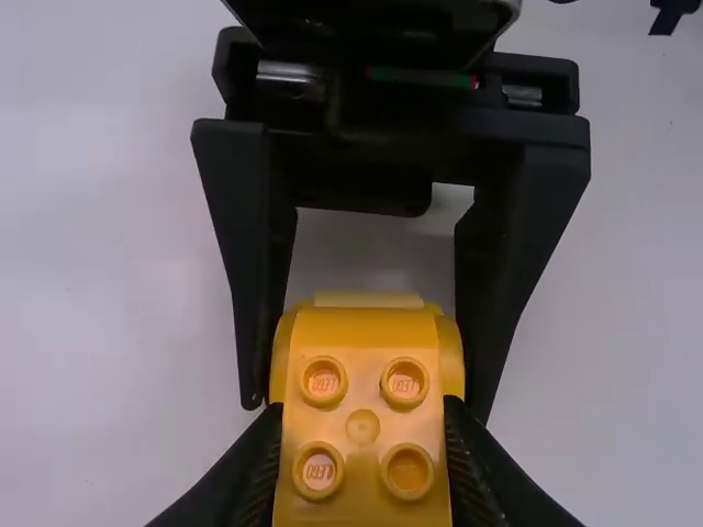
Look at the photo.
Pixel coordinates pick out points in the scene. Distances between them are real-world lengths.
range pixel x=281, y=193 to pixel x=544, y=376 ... 111 mm.
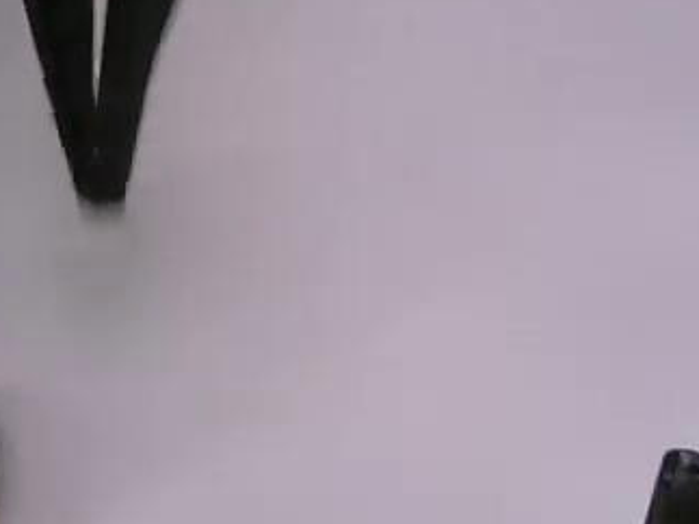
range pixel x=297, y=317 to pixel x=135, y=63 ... 106 mm.
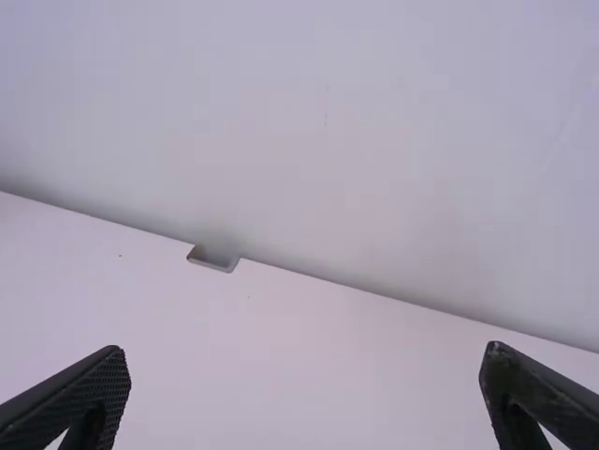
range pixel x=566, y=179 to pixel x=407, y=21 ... 206 mm.
